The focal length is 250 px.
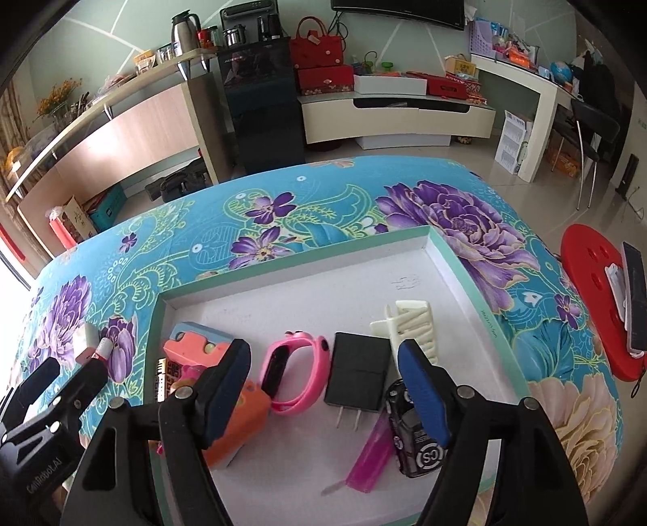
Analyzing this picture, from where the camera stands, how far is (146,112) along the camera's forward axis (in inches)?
33.44

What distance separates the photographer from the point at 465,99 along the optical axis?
3.638 feet

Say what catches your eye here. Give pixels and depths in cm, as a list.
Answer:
- pink watch (295, 372): 18.6 cm

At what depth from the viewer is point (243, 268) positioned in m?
0.222

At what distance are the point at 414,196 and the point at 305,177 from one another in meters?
0.160

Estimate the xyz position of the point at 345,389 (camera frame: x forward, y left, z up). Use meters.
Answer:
(0.150, -0.015, -0.073)

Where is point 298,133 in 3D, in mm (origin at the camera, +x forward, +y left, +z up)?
(1078, 120, 717)

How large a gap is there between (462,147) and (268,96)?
51.53 inches

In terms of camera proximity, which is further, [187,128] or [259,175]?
[187,128]

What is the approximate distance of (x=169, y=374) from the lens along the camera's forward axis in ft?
0.579

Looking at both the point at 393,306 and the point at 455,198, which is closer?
the point at 393,306

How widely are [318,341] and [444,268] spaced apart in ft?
0.484

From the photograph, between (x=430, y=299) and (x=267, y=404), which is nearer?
(x=267, y=404)

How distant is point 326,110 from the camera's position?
103.0cm

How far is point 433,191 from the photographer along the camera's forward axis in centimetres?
30.7

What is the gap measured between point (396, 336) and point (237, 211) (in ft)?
0.874

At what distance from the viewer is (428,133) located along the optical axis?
1216 millimetres

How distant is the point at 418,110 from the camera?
1.080 meters
